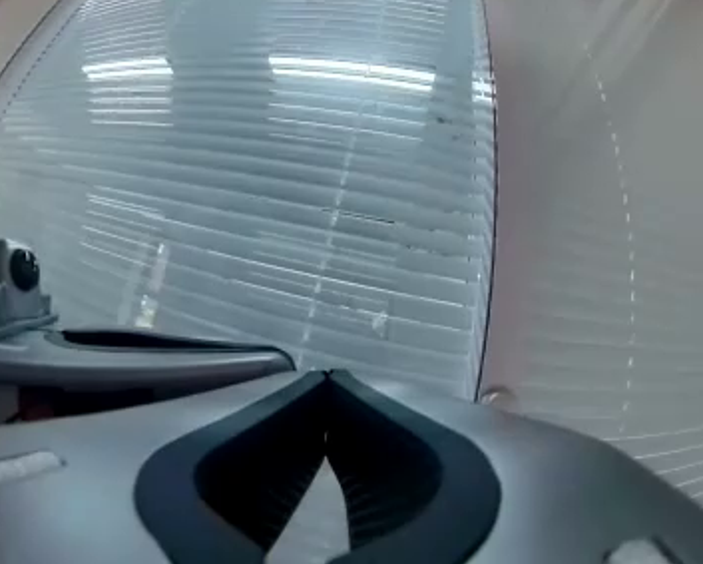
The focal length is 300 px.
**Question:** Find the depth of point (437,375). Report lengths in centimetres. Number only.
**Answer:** 27.0

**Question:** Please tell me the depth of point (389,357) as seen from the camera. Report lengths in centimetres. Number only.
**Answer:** 27.6

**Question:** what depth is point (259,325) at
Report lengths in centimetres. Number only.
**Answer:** 28.3

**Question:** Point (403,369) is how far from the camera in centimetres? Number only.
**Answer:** 27.2

